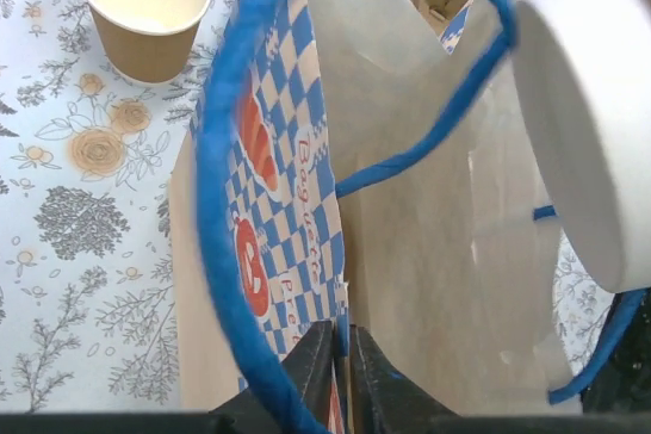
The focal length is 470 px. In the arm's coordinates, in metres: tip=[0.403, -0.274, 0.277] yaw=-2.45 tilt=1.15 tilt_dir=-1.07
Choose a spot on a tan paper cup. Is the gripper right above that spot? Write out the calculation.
Tan paper cup: at (165, 32)
Where the gripper would land: (221, 369)
Offset right in the image ≈ -0.067 m
Offset up in the image ≈ 0.218 m
Image right, in the arm's axes = (cos(yaw), sin(yaw)) = (cos(-2.45), sin(-2.45)) = (-0.770, -0.638)
Image up, in the arm's axes = (-sin(yaw), cos(yaw)) = (0.638, -0.770)
Move = offset right · image right + offset up · image up = -0.067 · (-0.770, -0.638) + 0.218 · (0.638, -0.770) = (0.191, -0.125) m
New position = tip + move = (0.403, -0.274) + (0.191, -0.125) = (0.594, -0.399) m
Length of the move = √(0.191² + (-0.125)²) = 0.228 m
Lined up (within 0.02 m)? 0.228 ≥ 0.02, so no
